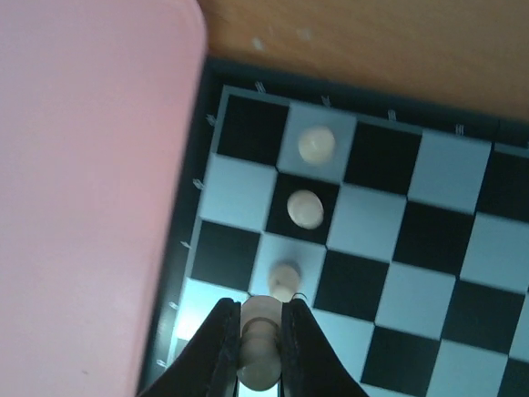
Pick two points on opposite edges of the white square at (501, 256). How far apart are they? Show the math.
True size ~ 3.2 cm
Edge pixels: (493, 286), (511, 220)
Size in the image = sqrt((511 - 493)**2 + (286 - 220)**2) = 68 px
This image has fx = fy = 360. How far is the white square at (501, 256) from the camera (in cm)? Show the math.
Distance from the camera = focal length * true size / size in the image = 360 * 3.2 / 68 = 16.9 cm
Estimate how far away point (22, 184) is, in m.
0.198
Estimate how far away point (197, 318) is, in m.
0.180
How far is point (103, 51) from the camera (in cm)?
18.9
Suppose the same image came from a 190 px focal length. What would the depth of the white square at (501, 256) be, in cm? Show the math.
Distance from the camera = focal length * true size / size in the image = 190 * 3.2 / 68 = 8.9 cm
